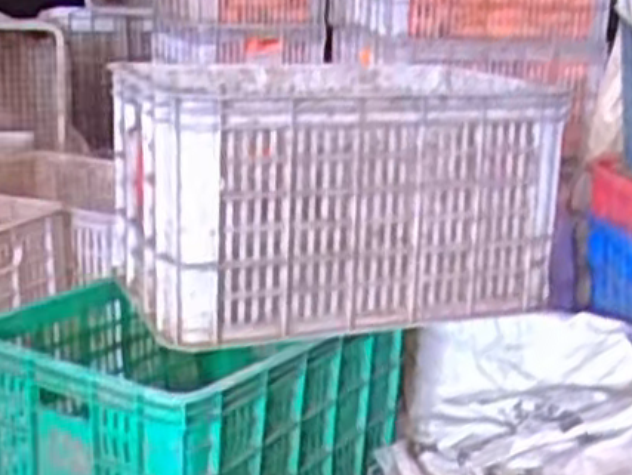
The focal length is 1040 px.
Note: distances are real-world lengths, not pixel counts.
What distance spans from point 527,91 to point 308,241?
1.065 feet

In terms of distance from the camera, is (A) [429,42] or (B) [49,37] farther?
(B) [49,37]

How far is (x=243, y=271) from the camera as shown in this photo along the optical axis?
115.1 centimetres

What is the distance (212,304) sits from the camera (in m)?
1.15

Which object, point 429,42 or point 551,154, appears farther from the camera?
point 429,42

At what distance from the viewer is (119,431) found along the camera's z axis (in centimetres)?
107.3

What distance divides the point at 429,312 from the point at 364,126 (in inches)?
9.74

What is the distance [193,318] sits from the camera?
3.747ft

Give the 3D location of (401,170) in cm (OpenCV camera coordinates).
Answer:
(9.9, -7.7, 119.2)

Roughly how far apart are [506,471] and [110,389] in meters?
0.55

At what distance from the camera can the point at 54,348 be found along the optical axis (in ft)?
4.37

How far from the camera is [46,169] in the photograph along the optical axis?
6.685ft

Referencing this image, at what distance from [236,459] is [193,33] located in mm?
1514

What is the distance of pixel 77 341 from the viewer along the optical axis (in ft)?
4.41

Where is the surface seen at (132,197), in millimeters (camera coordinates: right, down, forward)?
(-230, -50, 1303)

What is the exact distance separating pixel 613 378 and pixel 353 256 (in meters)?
0.51

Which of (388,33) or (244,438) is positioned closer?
(244,438)

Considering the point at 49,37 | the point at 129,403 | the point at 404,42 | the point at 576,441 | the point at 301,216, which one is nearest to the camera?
the point at 129,403

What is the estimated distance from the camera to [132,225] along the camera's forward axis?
1.29 meters

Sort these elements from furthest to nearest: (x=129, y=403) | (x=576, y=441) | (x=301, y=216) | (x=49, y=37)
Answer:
(x=49, y=37) > (x=576, y=441) > (x=301, y=216) > (x=129, y=403)

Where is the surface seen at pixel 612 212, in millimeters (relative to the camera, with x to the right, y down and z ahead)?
(472, -40, 1649)

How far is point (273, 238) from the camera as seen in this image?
3.774ft

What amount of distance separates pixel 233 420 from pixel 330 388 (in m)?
0.20
